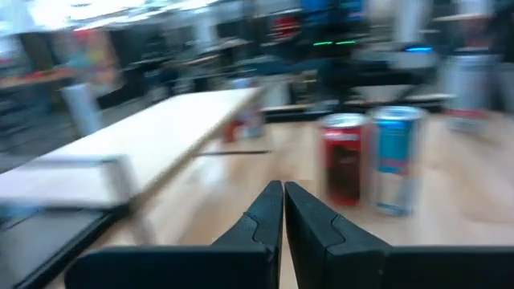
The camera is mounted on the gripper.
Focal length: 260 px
Operator: Horizontal centring check: should the red can @ 343,125 move left or right, with the camera held still?
(A) left
(B) right
Robot: A
Operator: Looking through the camera, how would the blue can @ 398,121 have to move, left/right, up/down and forward/back, to end up at the red can @ 343,125?
(A) left 5 centimetres, then down 0 centimetres, then forward 4 centimetres
(B) right 5 centimetres, then down 0 centimetres, then forward 4 centimetres
Robot: A
